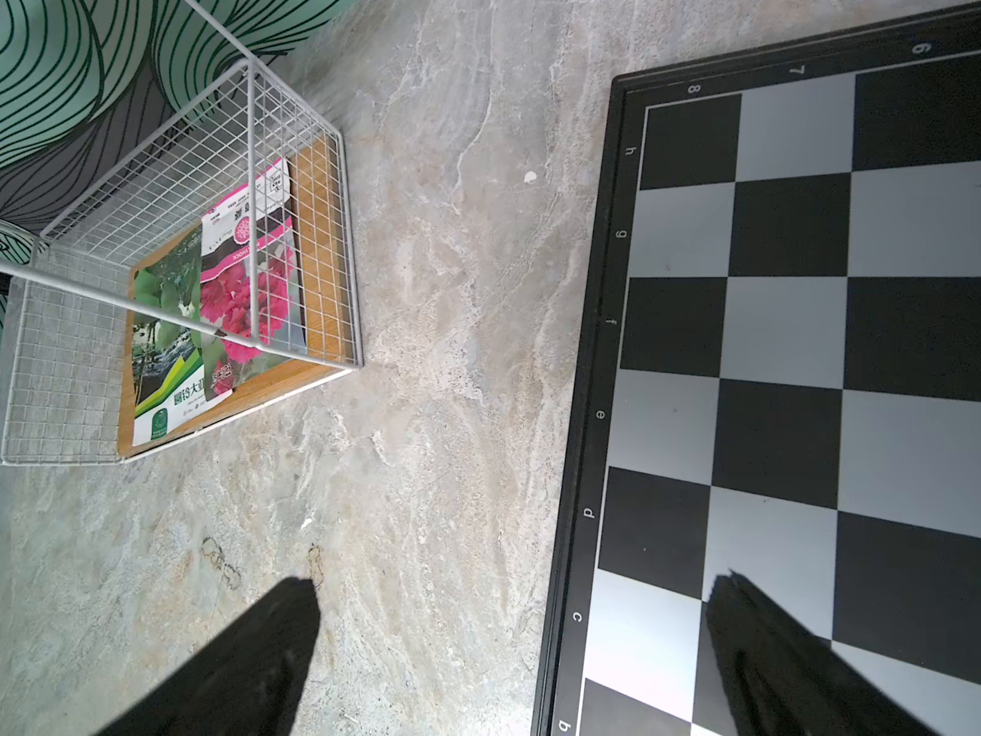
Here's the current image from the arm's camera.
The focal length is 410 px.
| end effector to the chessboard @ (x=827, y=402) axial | 2.7 inches |
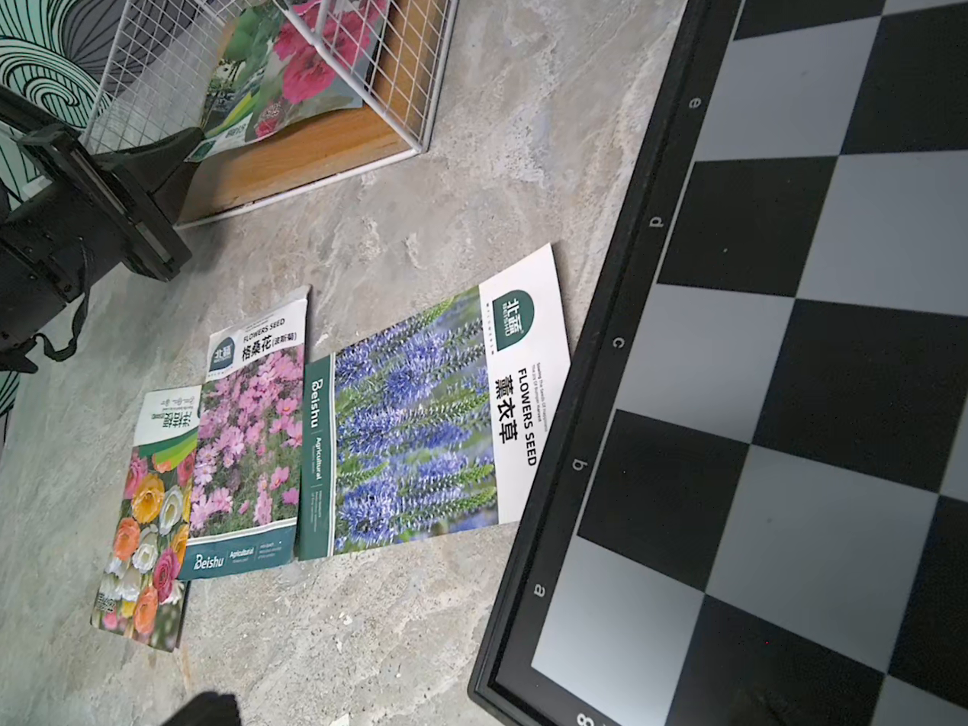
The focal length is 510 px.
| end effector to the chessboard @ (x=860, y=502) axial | 1.6 inches |
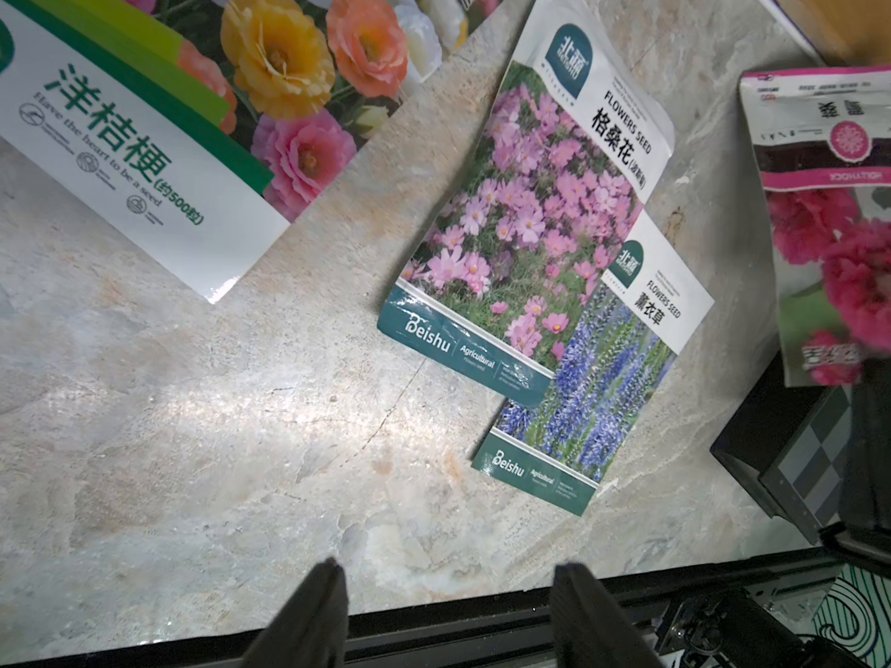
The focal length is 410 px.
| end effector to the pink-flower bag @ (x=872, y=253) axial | 6.5 inches |
